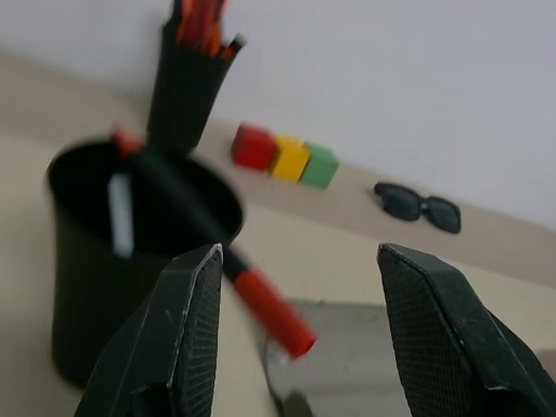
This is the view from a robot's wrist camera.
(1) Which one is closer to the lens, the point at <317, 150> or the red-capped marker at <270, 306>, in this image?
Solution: That would be the red-capped marker at <270, 306>.
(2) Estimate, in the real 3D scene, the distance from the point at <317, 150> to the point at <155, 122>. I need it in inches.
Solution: Somewhere around 7.7 in.
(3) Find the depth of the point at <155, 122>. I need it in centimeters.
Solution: It's 45.3 cm away.
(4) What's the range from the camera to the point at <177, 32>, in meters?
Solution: It's 0.403 m away.
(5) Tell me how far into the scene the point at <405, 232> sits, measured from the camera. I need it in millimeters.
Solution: The depth is 532 mm.
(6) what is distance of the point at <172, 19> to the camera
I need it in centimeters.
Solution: Around 39.9 cm.
